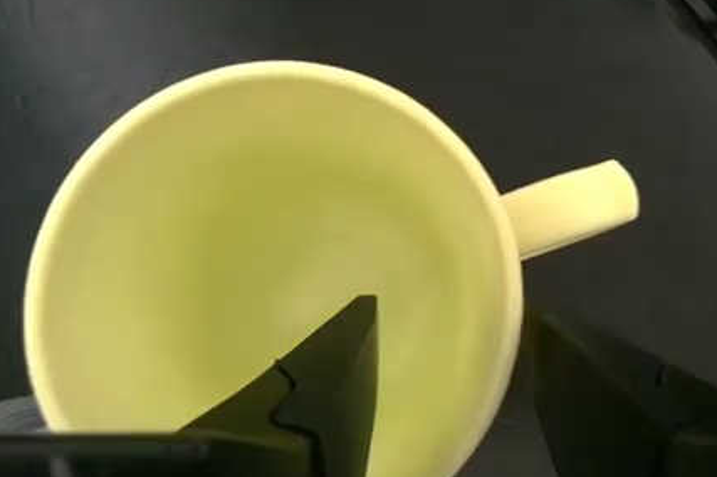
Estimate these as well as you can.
(1) To keep a tool well away from the pale yellow handled mug, on which side of the handle should it wait, left or right in the image? Return JSON.
Solution: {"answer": "right"}
(2) Suppose the image is mirrored across its horizontal midline. Is the handle then right or left of centre? Return JSON.
Solution: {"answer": "right"}
(3) If the gripper shifted slightly left, as seen from its camera, would its distance to the pale yellow handled mug become larger or smaller? Return JSON.
Solution: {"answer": "smaller"}
